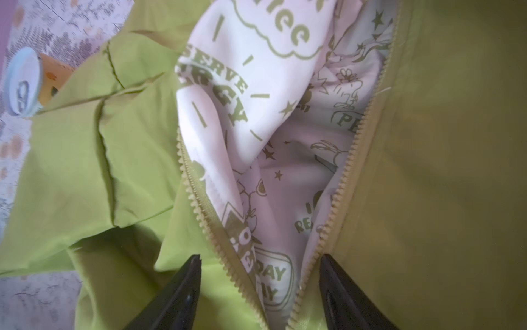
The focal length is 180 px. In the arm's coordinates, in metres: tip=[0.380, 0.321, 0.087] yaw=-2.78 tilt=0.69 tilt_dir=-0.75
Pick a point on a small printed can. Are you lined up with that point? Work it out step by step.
Small printed can: pixel (44, 76)
Spot straight below the gripper: (270, 252)
Gap right in the image ≈ -0.245 m
Gap up in the image ≈ 0.149 m
Image right, in the arm's axes = (cos(yaw), sin(yaw)) = (cos(-2.78), sin(-2.78)) = (-0.935, -0.354)
Image up, in the arm's axes = (-sin(yaw), cos(yaw)) = (0.354, -0.935)
Move = gap right · image right + gap up · image up = -0.245 · (-0.935, -0.354) + 0.149 · (0.354, -0.935) = (0.282, -0.053) m
New position = tip + move = (0.380, 0.321) + (0.282, -0.053) = (0.662, 0.268) m
Distance to move = √(0.282² + (-0.053)²) = 0.287 m
Lined up (within 0.02 m)? 0.287 ≥ 0.02, so no
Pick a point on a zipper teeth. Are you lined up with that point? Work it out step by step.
Zipper teeth: pixel (363, 125)
Spot straight below the gripper: (270, 252)
Gap right in the image ≈ 0.058 m
Gap up in the image ≈ 0.073 m
Image right, in the arm's axes = (cos(yaw), sin(yaw)) = (cos(-2.78), sin(-2.78)) = (-0.935, -0.354)
Image up, in the arm's axes = (-sin(yaw), cos(yaw)) = (0.354, -0.935)
Move = gap right · image right + gap up · image up = 0.058 · (-0.935, -0.354) + 0.073 · (0.354, -0.935) = (-0.028, -0.089) m
New position = tip + move = (0.380, 0.321) + (-0.028, -0.089) = (0.352, 0.232) m
Distance to move = √((-0.028)² + (-0.089)²) = 0.093 m
Lined up (within 0.02 m)? 0.093 ≥ 0.02, so no
